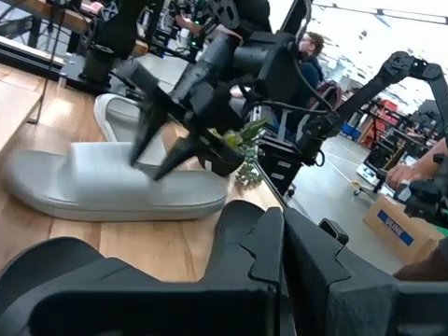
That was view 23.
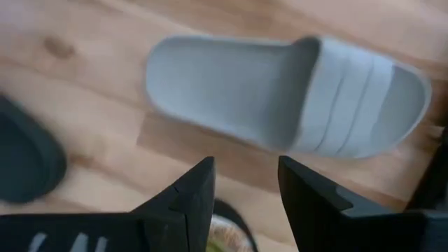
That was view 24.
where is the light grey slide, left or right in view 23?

Left.

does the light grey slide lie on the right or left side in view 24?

Right.

